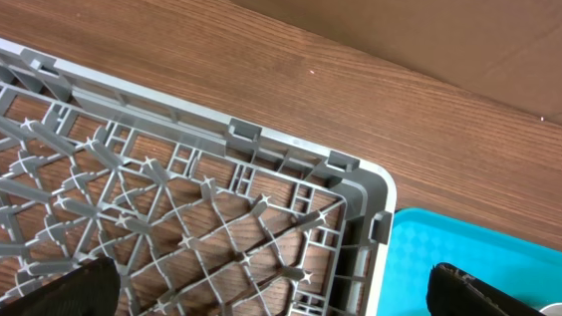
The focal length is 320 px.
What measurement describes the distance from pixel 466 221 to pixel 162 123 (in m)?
0.387

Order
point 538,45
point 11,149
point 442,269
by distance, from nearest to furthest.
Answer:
1. point 442,269
2. point 11,149
3. point 538,45

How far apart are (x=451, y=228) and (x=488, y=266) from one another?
0.217 feet

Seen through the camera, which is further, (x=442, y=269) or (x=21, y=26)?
(x=21, y=26)

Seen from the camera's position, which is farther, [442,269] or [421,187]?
[421,187]

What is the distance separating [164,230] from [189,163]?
0.077 meters

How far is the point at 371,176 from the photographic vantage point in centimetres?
31.0

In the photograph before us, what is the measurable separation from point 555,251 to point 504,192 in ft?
0.286

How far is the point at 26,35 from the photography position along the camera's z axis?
1.267ft

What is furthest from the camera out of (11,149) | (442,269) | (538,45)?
(538,45)

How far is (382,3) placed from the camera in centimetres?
38.3

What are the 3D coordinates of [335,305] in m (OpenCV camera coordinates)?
(0.056, 0.153, 0.335)

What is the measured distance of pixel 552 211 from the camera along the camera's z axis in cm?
44.3

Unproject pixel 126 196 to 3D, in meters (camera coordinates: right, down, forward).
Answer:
(-0.164, 0.041, 0.337)

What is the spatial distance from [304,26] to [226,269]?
336 millimetres

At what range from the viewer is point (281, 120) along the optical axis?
16.21 inches

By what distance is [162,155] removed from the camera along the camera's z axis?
14.45 inches

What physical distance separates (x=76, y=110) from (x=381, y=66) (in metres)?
0.394

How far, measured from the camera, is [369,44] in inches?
17.81

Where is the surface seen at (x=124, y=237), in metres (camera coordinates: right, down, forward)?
(-0.162, 0.082, 0.328)

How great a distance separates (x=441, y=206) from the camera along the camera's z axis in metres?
0.416

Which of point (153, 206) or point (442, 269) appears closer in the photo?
point (442, 269)

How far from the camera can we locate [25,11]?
39.5 cm
